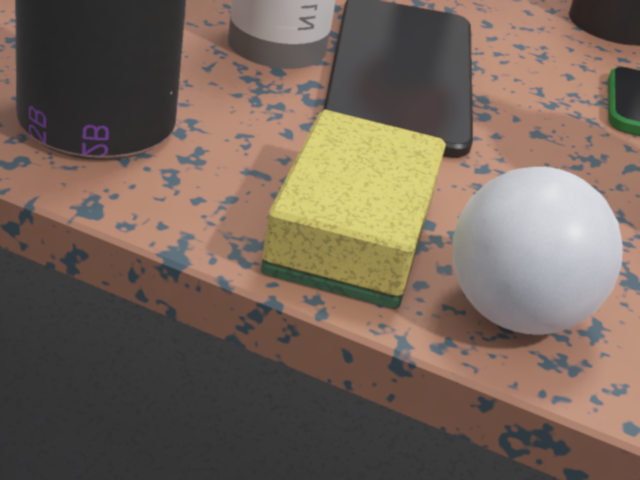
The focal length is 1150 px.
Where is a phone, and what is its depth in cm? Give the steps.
Pixel: (405, 71)
Opposite edges: (333, 62), (471, 89)
Apparent span = sqrt((471 - 333)^2 + (89 - 62)^2) = 141 px
Real span ≈ 7.5 cm
Depth = focal length * real span / apparent span = 1150 * 7.5 / 141 = 61.2 cm
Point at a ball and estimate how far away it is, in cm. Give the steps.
Pixel: (537, 250)
Opposite edges: (461, 288), (612, 213)
Apparent span = sqrt((612 - 461)^2 + (288 - 213)^2) = 169 px
Real span ≈ 6.4 cm
Depth = focal length * real span / apparent span = 1150 * 6.4 / 169 = 43.6 cm
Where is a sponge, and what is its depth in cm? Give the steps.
Pixel: (353, 209)
Opposite edges: (281, 187), (423, 225)
Apparent span = sqrt((423 - 281)^2 + (225 - 187)^2) = 147 px
Real span ≈ 5.9 cm
Depth = focal length * real span / apparent span = 1150 * 5.9 / 147 = 46.2 cm
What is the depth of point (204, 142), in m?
0.54
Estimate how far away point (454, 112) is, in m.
0.59
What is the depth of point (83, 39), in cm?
47.8
